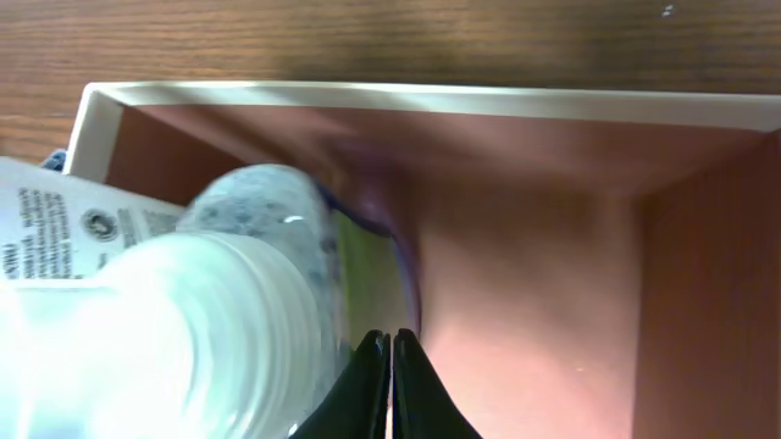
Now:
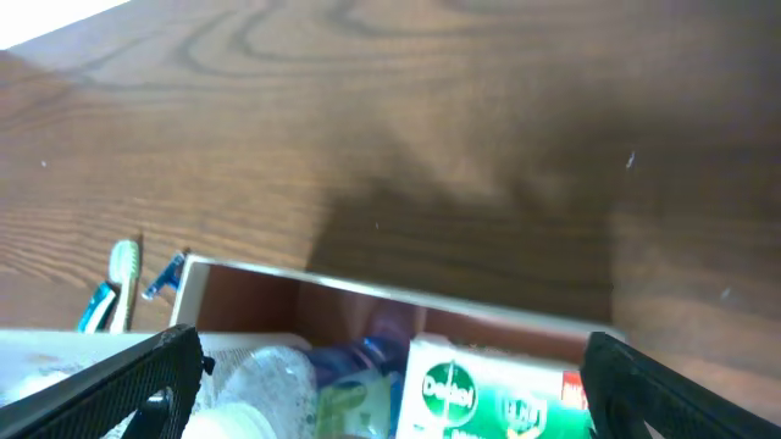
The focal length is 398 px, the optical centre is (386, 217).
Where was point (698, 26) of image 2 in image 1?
out of view
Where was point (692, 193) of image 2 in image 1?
[739, 39]
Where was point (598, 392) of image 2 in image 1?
on the gripper
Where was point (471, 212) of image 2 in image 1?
[478, 75]
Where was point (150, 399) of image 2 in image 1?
on the gripper
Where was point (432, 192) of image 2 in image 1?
[427, 53]
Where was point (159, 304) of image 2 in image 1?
hidden
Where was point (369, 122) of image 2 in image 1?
out of view
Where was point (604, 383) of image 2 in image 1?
on the gripper
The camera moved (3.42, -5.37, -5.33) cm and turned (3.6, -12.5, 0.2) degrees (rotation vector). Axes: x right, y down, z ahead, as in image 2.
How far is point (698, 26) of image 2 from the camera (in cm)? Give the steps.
Same point in image 1: out of view, so can't triangulate
Estimated depth ≈ 19.8 cm
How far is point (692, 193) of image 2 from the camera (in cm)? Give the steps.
Same point in image 1: (739, 39)
Lens distortion: small
With the camera's turn undone = (739, 39) rotated by (-3.6, 12.5, -0.2) degrees = (918, 24)
Disparity in x = 918 - 692 = 226 px
Pixels from centre = 918 - 386 = 532 px
Depth = (focal length · move right - pixels from centre · move ahead) / disparity = (398 · 3.42 - 532 · (-5.33)) / 226 = (1361.16 - (-2835.56)) / 226 = 4196.72 / 226 = 18.6 cm
